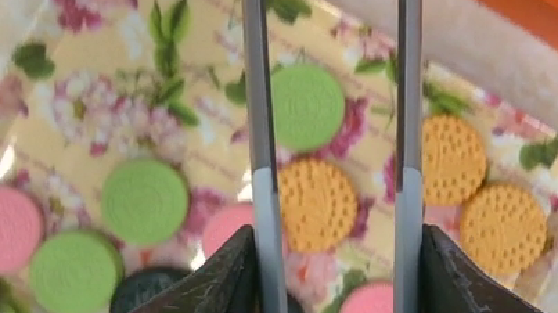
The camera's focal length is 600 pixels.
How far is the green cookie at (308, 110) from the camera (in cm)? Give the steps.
Real size ~ 4.7 cm
Edges: (308, 61), (308, 151)
Size in the image = 151 - 61 = 90 px
Depth = focal length * real size / size in the image = 600 * 4.7 / 90 = 31.3 cm
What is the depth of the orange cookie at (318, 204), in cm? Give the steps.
Real size ~ 4.7 cm
Edges: (314, 160), (324, 252)
Size in the image = sqrt((324 - 314)**2 + (252 - 160)**2) = 93 px
Depth = focal length * real size / size in the image = 600 * 4.7 / 93 = 30.3 cm
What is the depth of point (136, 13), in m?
0.313
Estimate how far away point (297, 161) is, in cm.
31.3
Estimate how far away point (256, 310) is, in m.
0.114
